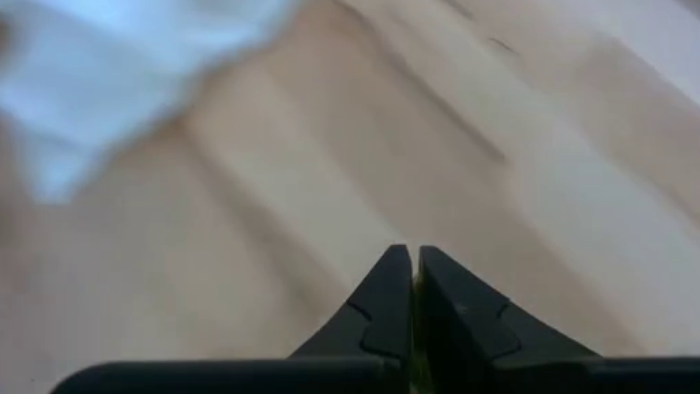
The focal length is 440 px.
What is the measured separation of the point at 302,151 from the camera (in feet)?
0.687

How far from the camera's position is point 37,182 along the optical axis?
238mm

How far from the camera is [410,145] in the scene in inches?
7.76

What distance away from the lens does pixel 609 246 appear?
0.560ft

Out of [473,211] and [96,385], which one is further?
[473,211]

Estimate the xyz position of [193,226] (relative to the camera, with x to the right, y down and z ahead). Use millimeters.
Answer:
(-73, 14, 216)

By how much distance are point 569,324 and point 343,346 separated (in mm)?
142

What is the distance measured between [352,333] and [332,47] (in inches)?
6.97

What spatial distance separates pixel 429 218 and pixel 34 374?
0.200m

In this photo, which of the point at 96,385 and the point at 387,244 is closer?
the point at 96,385

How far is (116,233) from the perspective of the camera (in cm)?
22.5

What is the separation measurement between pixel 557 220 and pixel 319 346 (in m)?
0.145

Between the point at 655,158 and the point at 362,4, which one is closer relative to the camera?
the point at 655,158

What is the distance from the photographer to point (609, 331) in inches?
6.57

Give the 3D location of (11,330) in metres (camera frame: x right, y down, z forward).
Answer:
(-0.164, 0.065, 0.229)

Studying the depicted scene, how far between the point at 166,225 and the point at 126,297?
38 millimetres

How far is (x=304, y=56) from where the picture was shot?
0.219 meters

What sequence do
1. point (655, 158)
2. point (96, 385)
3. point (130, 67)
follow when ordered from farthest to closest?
point (130, 67), point (655, 158), point (96, 385)

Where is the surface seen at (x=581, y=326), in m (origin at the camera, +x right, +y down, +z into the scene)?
(0.091, 0.051, 0.169)

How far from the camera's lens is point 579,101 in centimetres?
18.3

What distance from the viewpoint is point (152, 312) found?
21.3cm

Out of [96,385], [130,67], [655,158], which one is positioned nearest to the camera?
[96,385]

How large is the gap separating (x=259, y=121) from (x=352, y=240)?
2.91 inches
